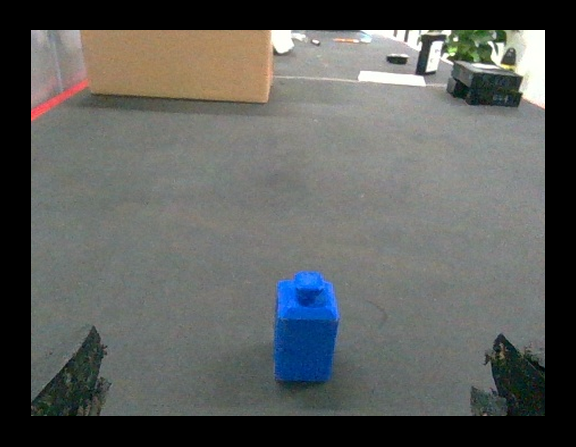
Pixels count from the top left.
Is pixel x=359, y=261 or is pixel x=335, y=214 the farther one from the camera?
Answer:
pixel x=335, y=214
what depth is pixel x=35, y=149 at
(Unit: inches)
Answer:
32.0 inches
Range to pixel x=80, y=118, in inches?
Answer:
38.6 inches
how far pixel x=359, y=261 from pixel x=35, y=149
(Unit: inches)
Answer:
24.9 inches
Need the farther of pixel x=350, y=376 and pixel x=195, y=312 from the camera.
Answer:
pixel x=195, y=312
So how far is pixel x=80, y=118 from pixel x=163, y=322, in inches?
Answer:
28.4 inches
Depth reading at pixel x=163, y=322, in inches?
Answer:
16.7 inches
